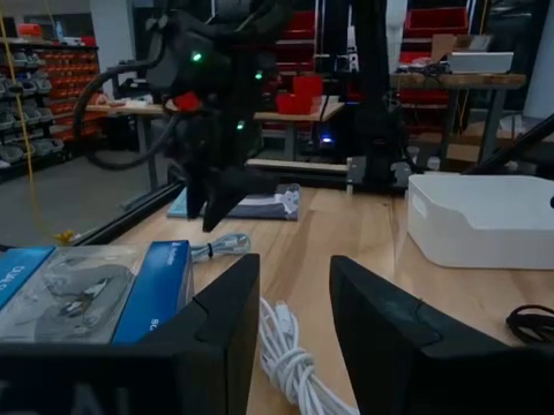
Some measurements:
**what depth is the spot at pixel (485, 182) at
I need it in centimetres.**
57.1

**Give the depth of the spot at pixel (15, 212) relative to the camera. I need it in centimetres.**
316.0

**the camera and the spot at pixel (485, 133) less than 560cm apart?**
Yes.

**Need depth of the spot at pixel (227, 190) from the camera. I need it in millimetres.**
414

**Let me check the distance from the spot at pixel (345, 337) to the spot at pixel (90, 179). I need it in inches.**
176.0

